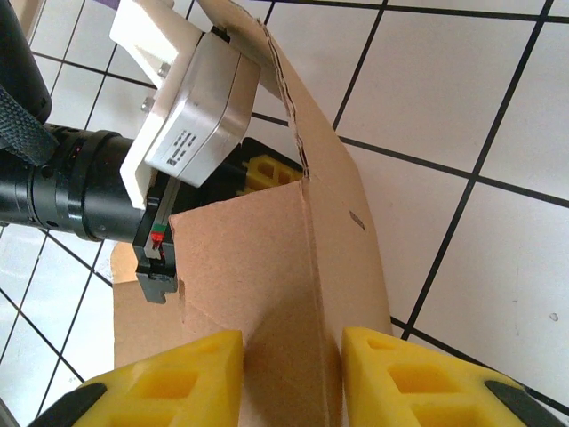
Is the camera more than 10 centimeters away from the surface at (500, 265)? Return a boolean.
True
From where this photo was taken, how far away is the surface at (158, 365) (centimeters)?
Around 7.1 centimeters.
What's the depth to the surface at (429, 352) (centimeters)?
Around 7.3 centimeters.
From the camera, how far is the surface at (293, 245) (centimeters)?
Around 9.0 centimeters.
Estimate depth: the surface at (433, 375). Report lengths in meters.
Around 0.069 meters.
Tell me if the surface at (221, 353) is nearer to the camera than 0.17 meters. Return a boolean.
True
